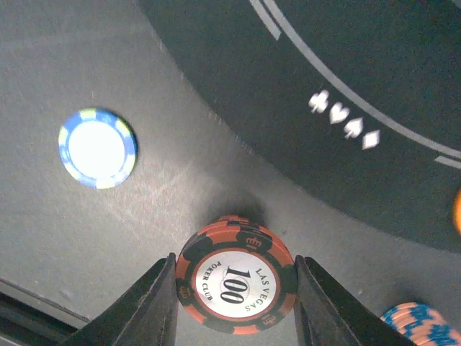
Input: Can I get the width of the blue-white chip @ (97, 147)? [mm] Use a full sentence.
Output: The real width of the blue-white chip @ (97, 147) is roughly 41 millimeters.
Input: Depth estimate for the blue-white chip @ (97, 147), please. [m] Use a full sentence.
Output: Relative to the camera, the blue-white chip @ (97, 147) sits at a depth of 0.143 meters.
